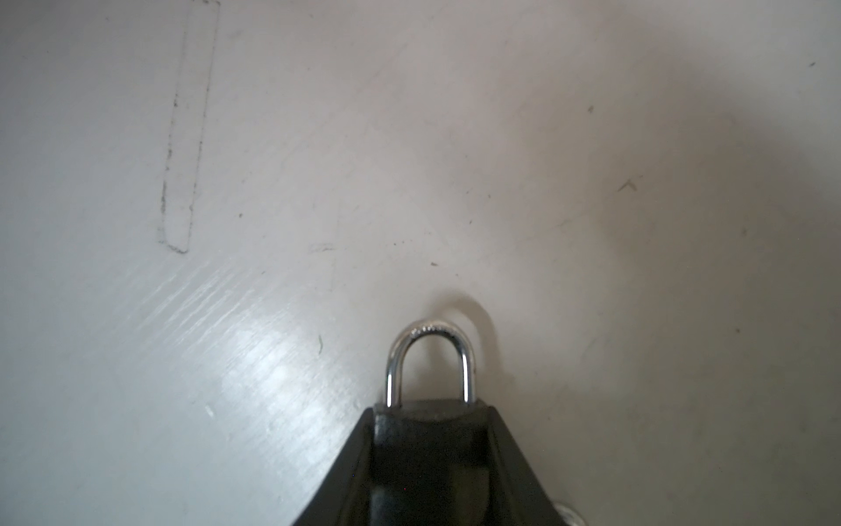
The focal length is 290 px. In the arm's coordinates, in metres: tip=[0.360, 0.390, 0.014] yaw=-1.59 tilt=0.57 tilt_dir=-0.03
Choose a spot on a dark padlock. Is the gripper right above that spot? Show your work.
Dark padlock: pixel (430, 463)
Spot straight below the gripper: (427, 423)
Error right in the image ≈ 0.001 m
Error up in the image ≈ -0.002 m
Image right, in the arm's axes = (cos(yaw), sin(yaw)) = (cos(-1.59), sin(-1.59)) = (-0.019, -1.000)
Image up, in the arm's axes = (-sin(yaw), cos(yaw)) = (1.000, -0.019)
Move = error right × image right + error up × image up = 0.001 × (-0.019, -1.000) + (-0.002) × (1.000, -0.019) = (-0.002, -0.001) m
Target = tip + move = (0.360, 0.390) + (-0.002, -0.001) = (0.358, 0.389) m
Length of the move = √((-0.002)² + (-0.001)²) = 0.002 m
Lined up (within 0.02 m)? 0.002 < 0.02, so yes
